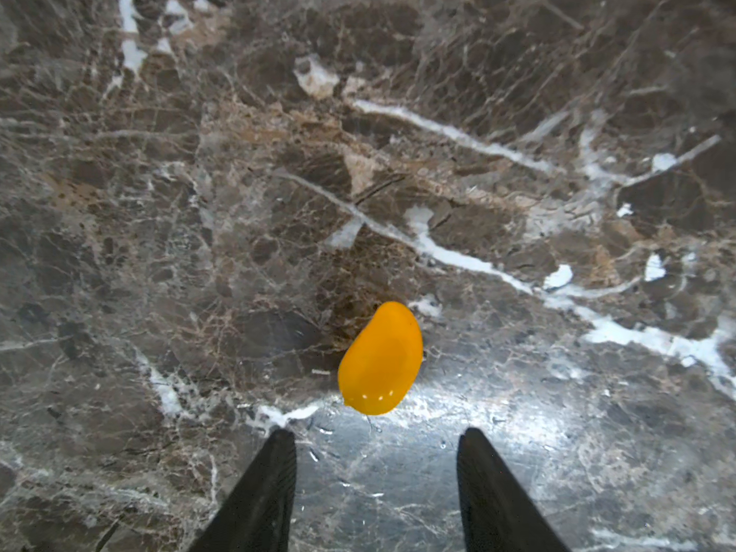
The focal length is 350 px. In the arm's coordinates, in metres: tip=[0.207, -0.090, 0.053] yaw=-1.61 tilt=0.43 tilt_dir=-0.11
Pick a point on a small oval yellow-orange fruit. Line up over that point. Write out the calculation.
Small oval yellow-orange fruit: pixel (380, 366)
Where the gripper would land: (368, 405)
Error right in the picture: about 0.003 m
Error up in the picture: about 0.013 m
Picture right, in the arm's axes = (cos(yaw), sin(yaw)) = (cos(-1.61), sin(-1.61)) = (-0.039, -0.999)
Picture up, in the arm's axes = (-sin(yaw), cos(yaw)) = (0.999, -0.039)
Move = error right * picture right + error up * picture up = 0.003 * (-0.039, -0.999) + 0.013 * (0.999, -0.039) = (0.013, -0.004) m
Target = tip + move = (0.207, -0.090) + (0.013, -0.004) = (0.220, -0.094) m
Distance to move = sqrt(0.013^2 + (-0.004)^2) = 0.014 m
Lined up before the move (within 0.02 m)? 0.014 < 0.02, so yes
